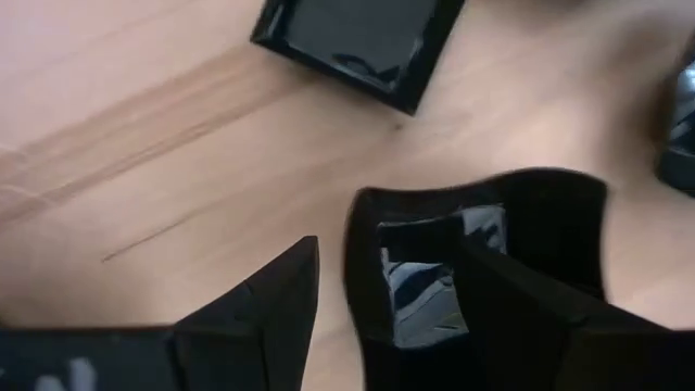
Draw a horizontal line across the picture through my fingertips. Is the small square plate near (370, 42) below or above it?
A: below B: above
B: above

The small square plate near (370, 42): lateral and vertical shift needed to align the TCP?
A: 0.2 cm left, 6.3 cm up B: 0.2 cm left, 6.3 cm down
A: 0.2 cm left, 6.3 cm up

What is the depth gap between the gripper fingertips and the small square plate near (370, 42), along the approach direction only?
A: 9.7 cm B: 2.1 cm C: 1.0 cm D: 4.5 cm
D: 4.5 cm

